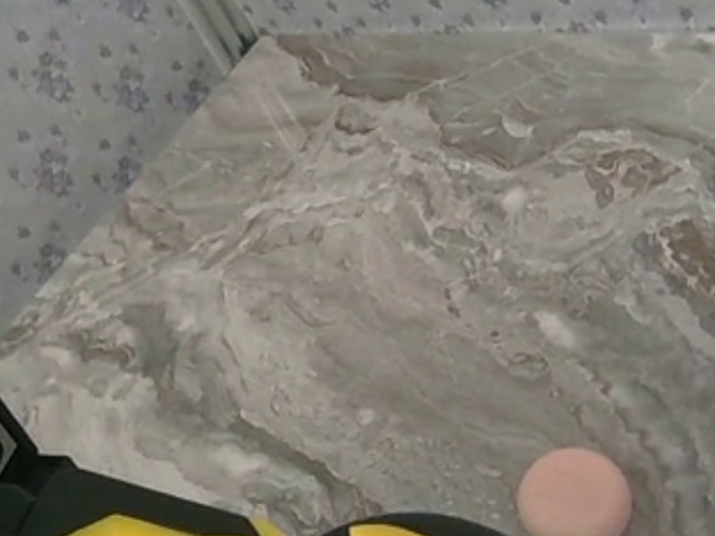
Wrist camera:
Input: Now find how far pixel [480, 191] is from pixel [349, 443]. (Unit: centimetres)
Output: 19.5cm.
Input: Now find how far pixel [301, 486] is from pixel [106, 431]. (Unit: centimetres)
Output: 16.4cm.
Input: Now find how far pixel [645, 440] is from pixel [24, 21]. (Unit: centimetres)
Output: 61.0cm.
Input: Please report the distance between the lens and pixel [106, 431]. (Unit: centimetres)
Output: 58.4cm.
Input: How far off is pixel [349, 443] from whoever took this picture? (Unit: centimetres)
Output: 50.0cm.
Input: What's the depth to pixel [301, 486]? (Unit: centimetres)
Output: 49.2cm.
